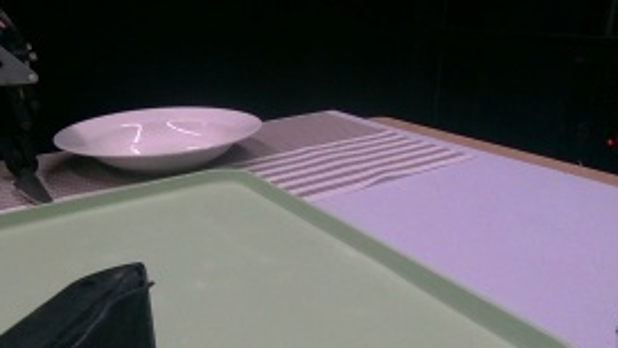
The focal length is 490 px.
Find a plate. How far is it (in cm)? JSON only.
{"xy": [156, 136], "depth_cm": 57.7}
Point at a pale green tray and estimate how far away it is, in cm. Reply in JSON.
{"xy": [260, 317], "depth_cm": 27.0}
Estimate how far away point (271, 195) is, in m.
0.42
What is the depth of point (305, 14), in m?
0.91
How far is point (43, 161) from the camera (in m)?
0.54
